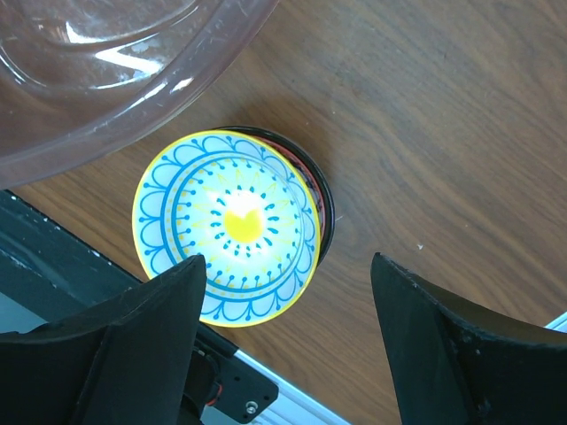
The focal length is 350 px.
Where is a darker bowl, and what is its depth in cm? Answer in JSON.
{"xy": [316, 190], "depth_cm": 21.2}
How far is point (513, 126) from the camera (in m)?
0.268
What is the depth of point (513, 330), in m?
0.066
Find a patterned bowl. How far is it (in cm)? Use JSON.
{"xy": [226, 226], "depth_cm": 25.9}
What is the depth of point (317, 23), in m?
0.253
